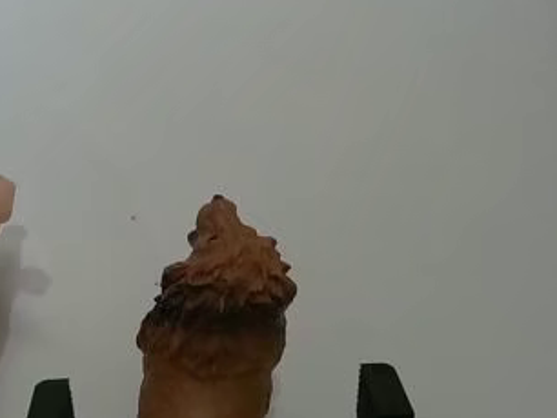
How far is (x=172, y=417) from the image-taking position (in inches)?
5.98

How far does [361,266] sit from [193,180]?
6.5cm

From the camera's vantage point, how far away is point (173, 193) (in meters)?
0.248

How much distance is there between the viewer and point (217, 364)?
155mm

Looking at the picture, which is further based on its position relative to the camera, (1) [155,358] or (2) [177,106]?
(2) [177,106]

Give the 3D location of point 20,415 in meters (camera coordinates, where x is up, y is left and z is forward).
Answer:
(-0.058, 0.072, 0.193)

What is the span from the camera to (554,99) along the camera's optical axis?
0.325 m

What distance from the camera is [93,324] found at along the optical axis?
21.4 centimetres

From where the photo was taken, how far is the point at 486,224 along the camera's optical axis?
0.276 meters

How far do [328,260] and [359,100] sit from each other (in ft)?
0.258

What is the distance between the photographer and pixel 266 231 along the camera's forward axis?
0.817 ft

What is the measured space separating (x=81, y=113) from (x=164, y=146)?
3.3 centimetres

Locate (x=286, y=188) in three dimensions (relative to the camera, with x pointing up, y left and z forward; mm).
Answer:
(8, -3, 262)

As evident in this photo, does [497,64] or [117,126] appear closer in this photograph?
[117,126]

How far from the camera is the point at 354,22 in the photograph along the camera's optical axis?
322mm

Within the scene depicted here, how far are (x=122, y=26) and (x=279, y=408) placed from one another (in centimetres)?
16.5

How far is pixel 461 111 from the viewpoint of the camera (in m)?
0.306

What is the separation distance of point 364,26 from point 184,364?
0.695 ft

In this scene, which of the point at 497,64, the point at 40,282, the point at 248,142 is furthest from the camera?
the point at 497,64

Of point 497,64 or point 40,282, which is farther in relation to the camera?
point 497,64

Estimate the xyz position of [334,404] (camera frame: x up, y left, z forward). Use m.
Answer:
(-0.060, -0.016, 0.221)

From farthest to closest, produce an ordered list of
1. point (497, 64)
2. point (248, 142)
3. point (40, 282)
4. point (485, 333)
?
point (497, 64) > point (248, 142) > point (485, 333) > point (40, 282)

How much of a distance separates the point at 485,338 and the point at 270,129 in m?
0.107
